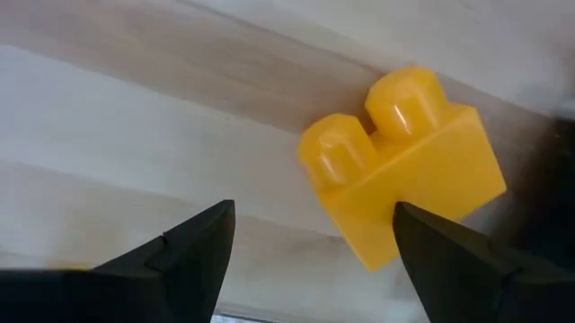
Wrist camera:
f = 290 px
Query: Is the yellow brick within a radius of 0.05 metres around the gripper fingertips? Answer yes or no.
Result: Yes.
